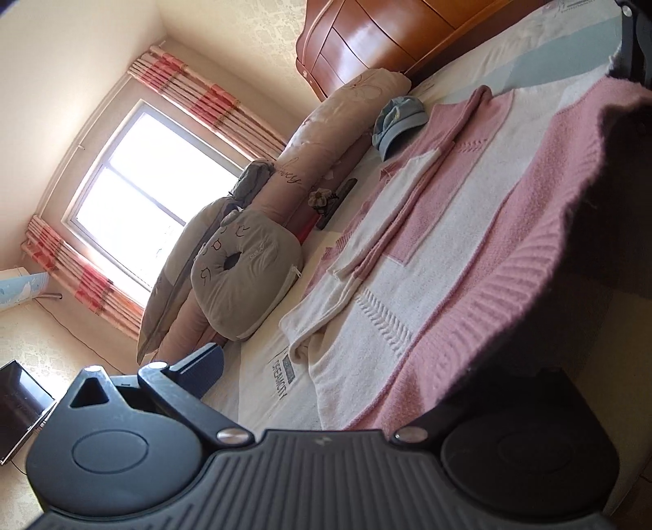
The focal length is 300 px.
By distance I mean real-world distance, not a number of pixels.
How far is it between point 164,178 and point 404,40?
2402 millimetres

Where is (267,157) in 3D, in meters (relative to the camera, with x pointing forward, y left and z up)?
(2.409, 0.465, 0.998)

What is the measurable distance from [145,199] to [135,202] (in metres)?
0.11

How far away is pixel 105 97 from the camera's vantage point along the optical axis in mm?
1983

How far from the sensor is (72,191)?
2126 millimetres

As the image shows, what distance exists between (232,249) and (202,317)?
268 millimetres

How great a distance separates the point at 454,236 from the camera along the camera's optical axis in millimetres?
257

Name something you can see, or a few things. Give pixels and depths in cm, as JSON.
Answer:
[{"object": "grey cushion", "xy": [245, 273], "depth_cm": 71.5}, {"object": "pink-and-white knit sweater", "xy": [469, 228], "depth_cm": 24.3}, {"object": "bed", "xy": [261, 379], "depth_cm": 46.7}]

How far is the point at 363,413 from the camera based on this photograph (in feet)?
0.71

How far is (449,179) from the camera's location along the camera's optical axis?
0.33 meters

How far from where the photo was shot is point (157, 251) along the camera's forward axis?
254.8 centimetres

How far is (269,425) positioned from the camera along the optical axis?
339 mm

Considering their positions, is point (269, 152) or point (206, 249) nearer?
point (206, 249)

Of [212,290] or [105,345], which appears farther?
[105,345]

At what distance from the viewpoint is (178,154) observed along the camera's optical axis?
2443 mm

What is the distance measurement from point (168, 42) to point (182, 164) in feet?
4.52

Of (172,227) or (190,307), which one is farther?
(172,227)

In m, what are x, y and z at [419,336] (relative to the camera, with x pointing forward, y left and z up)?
(0.217, -0.073, -0.046)
